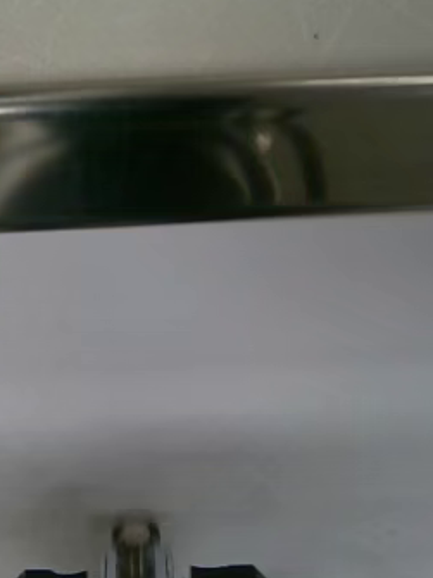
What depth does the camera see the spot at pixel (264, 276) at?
9.5 centimeters
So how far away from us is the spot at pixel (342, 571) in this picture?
12.3 centimeters
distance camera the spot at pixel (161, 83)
8.1 centimeters
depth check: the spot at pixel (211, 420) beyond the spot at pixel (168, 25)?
Yes
